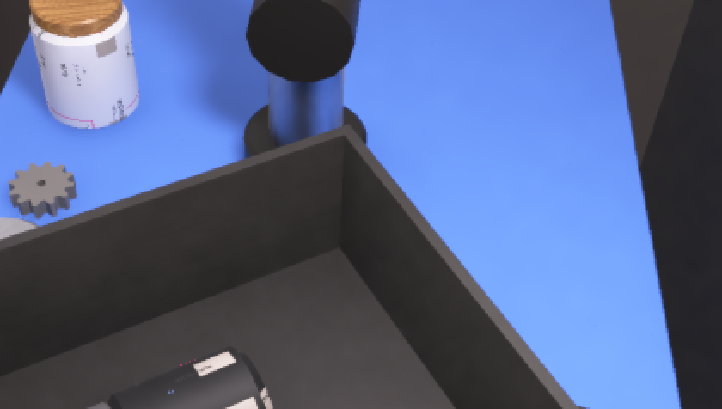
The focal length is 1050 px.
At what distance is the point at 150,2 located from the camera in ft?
3.410

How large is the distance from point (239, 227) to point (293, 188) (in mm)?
47

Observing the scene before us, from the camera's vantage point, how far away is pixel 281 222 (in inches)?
30.09

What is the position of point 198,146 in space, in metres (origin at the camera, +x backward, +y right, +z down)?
(-0.898, -0.137, -0.049)

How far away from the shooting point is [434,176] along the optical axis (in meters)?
0.886

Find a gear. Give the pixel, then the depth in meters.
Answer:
[42,189], 0.834 meters

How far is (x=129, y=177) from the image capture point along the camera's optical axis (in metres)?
0.868

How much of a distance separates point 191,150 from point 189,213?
19.3 centimetres

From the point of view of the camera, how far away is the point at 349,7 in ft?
2.445

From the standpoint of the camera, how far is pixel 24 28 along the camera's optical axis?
2418 millimetres

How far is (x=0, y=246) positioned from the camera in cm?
65.0

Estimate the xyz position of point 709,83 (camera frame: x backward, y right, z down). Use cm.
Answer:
(-121.5, 40.5, -14.1)

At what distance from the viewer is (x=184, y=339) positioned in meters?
0.751

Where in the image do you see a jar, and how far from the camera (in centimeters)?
[85,50], 84.2 centimeters
